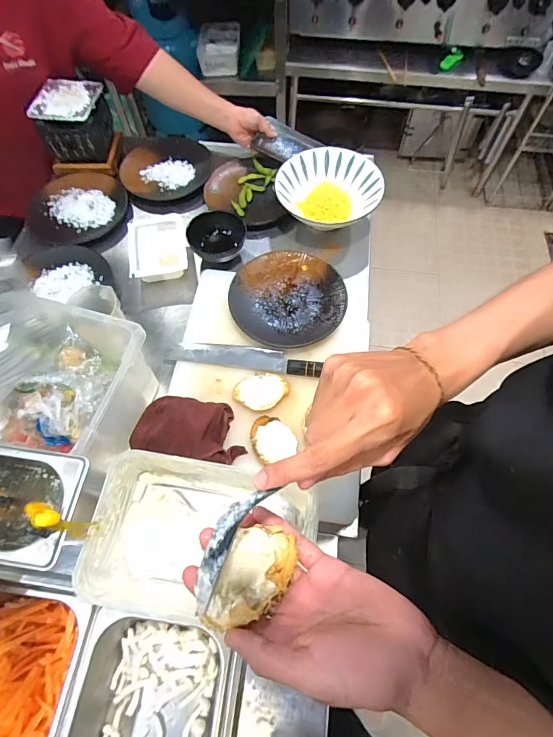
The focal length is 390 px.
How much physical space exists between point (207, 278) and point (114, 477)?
37.6cm

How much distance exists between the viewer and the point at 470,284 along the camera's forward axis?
5.774 ft

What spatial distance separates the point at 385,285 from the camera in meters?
1.742

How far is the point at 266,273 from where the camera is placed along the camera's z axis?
68.8 cm

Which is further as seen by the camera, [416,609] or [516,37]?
[516,37]

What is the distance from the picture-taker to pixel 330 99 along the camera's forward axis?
157.3 cm

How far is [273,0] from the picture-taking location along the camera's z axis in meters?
1.266

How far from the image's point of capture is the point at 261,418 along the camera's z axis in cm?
56.9

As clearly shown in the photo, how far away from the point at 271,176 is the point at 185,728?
915mm

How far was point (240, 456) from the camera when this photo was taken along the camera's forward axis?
55.6 centimetres

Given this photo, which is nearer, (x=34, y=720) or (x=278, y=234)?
(x=34, y=720)

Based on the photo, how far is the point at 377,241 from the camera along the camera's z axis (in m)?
1.781

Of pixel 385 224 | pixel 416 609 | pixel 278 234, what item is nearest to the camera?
pixel 416 609

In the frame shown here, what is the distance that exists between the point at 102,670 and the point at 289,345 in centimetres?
50.9

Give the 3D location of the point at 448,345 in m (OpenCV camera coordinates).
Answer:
(0.136, -0.018, 0.306)

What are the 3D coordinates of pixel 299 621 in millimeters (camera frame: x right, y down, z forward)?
(16, 183, 280)

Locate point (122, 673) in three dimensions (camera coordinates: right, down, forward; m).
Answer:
(-0.203, 0.403, 0.514)

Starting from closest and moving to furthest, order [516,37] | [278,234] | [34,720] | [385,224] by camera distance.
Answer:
[34,720] < [278,234] < [516,37] < [385,224]

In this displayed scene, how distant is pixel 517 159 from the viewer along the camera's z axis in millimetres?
1663

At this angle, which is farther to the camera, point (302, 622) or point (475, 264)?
point (475, 264)

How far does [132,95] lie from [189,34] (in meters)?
0.877

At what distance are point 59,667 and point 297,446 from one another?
1.389ft

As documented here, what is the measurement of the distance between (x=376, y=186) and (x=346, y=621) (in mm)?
702
